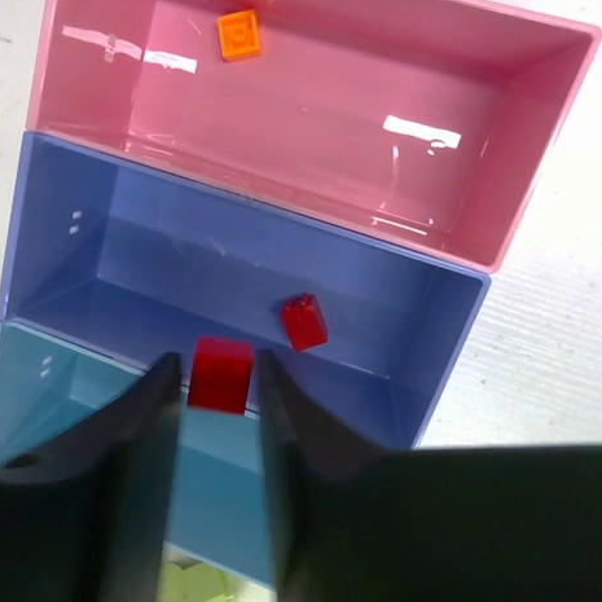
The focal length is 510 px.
### What's the camera depth reading for the dark blue bin at 170,272? Reply in plain English.
Estimated at 25.7 cm.

### How far do the fingertips need to slide left or right to match up with the orange lego at 238,35? Reply in plain English.
It comes to 0.7 cm right.

### how far from the red lego at 220,373 are the gripper tips right now
Reply in plain English.
0.4 cm from the fingertips.

### The pink bin at 338,123: left or right of the hand? Reply in plain English.
That's right.

### 10 cm forward along the gripper axis — would that still leave it short of the orange lego at 238,35?
Yes.

### Say the depth of the pink bin at 338,123. Reply in plain English.
The depth is 22.4 cm.

